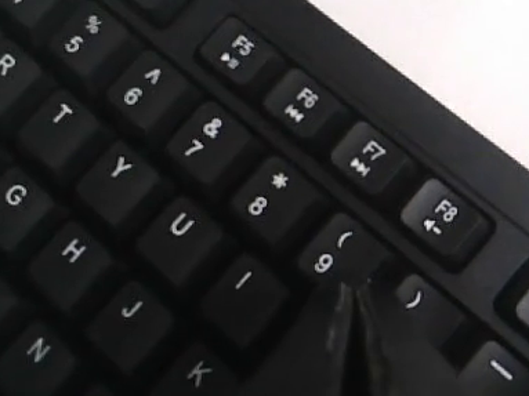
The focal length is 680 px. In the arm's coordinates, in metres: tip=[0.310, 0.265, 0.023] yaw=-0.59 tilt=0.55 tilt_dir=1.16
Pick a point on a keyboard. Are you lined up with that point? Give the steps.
Keyboard: at (154, 148)
Spot straight below the gripper: (358, 360)
Gap right in the picture ≈ -0.046 m
Gap up in the picture ≈ 0.043 m
Picture right, in the arm's axes = (cos(yaw), sin(yaw)) = (cos(-0.59), sin(-0.59)) = (0.831, -0.556)
Picture up, in the arm's axes = (-sin(yaw), cos(yaw)) = (0.556, 0.831)
Move = gap right · picture right + gap up · picture up = -0.046 · (0.831, -0.556) + 0.043 · (0.556, 0.831) = (-0.014, 0.061) m
Goal = tip + move = (0.310, 0.265) + (-0.014, 0.061) = (0.296, 0.326) m
Distance to move = √((-0.014)² + 0.061²) = 0.063 m
Lined up (within 0.02 m)? 0.063 ≥ 0.02, so no
